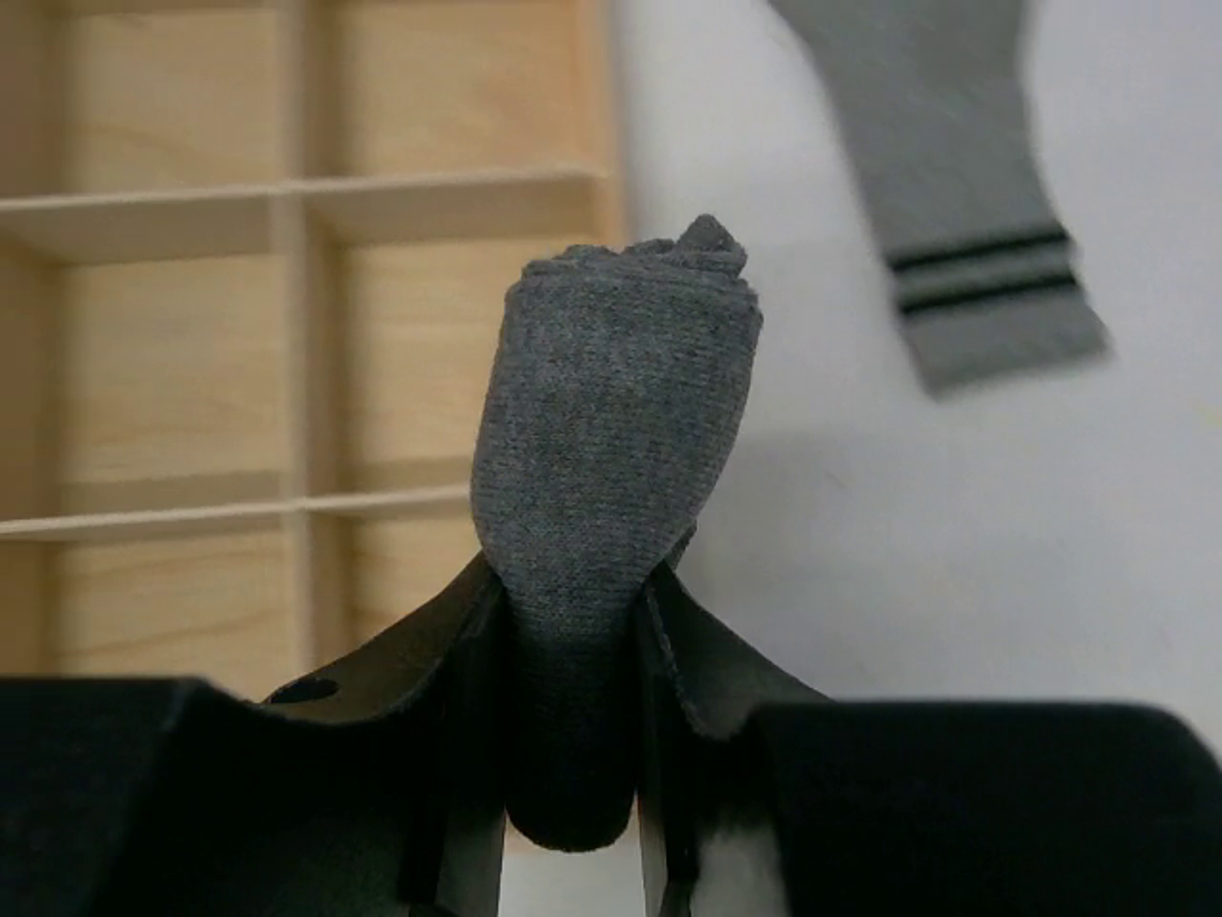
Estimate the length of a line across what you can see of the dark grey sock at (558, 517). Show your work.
Real size ~ 3.4 cm
Opposite edges: (472, 500), (682, 542)
Size in pixels = sqrt((682 - 472)**2 + (542 - 500)**2) = 214 px
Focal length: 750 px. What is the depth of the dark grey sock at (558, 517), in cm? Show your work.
Depth = focal length * real size / size in pixels = 750 * 3.4 / 214 = 11.9 cm
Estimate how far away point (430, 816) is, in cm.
7.1
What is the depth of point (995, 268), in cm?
30.2
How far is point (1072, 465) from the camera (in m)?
0.302
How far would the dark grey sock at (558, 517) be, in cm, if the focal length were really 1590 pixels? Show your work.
Depth = focal length * real size / size in pixels = 1590 * 3.4 / 214 = 25.3 cm
